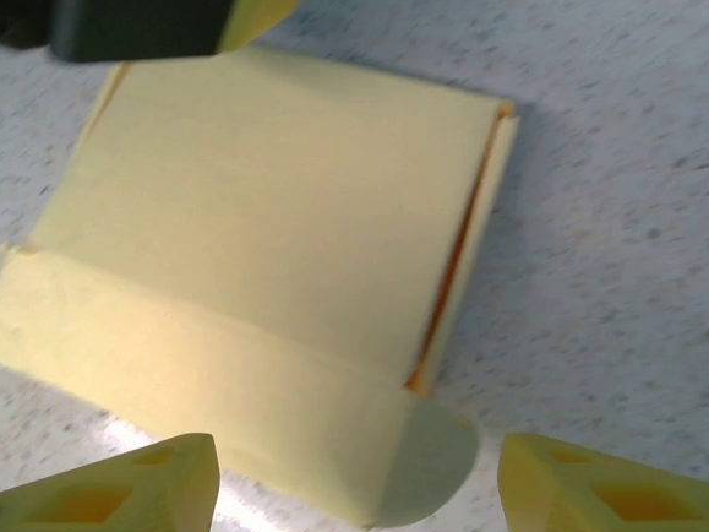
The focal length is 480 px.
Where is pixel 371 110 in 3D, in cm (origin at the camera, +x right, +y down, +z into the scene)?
(0.6, -5.5, 17.0)

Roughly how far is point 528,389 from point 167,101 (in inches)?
6.89

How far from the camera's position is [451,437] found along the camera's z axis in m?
0.134

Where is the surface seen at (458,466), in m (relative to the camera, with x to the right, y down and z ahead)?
(0.030, 0.057, 0.135)

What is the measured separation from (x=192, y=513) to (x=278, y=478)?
0.061 meters

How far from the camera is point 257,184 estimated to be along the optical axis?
0.541 feet

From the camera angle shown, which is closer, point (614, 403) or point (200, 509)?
point (200, 509)

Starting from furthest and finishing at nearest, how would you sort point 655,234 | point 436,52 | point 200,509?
1. point 436,52
2. point 655,234
3. point 200,509

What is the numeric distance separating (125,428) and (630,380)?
8.07 inches

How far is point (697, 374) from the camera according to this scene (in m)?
0.175

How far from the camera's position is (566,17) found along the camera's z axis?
0.695 feet

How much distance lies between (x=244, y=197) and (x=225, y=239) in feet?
0.052

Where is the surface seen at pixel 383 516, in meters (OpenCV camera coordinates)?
(0.008, 0.070, 0.131)

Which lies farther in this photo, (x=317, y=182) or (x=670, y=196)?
(x=670, y=196)

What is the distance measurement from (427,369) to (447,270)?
3.2 centimetres

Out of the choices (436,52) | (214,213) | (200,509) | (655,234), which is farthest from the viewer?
(436,52)

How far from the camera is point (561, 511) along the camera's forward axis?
67mm

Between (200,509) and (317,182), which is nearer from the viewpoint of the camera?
(200,509)

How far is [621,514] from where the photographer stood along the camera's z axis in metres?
0.071

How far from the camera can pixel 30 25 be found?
0.101 m

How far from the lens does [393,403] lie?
0.134 meters

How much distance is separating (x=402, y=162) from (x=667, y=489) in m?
0.120

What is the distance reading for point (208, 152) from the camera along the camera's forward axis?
17.1 cm
